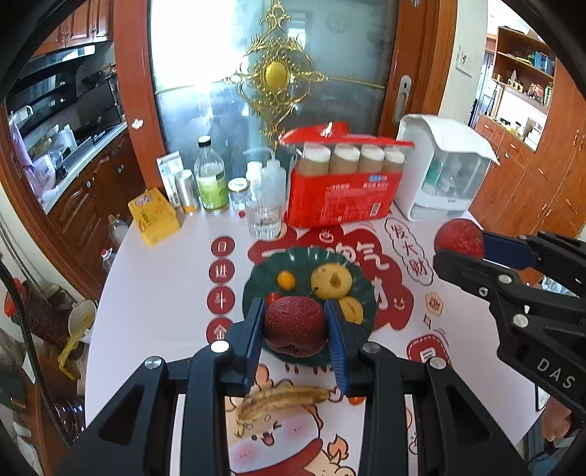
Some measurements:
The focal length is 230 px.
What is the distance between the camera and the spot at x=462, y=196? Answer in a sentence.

From the viewpoint of this photo, the spot at x=462, y=196 is 49.4 centimetres away.

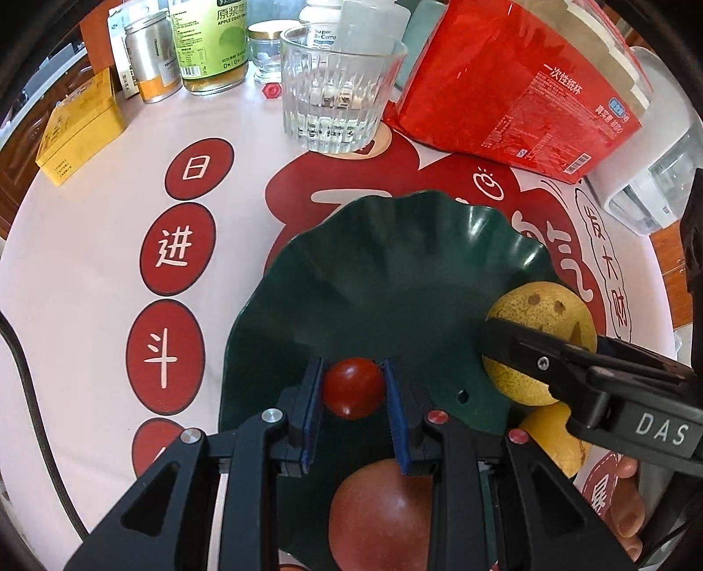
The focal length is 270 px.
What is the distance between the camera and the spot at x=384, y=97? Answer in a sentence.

From the viewpoint of this photo, the spot at x=384, y=97 is 15.1 centimetres away.

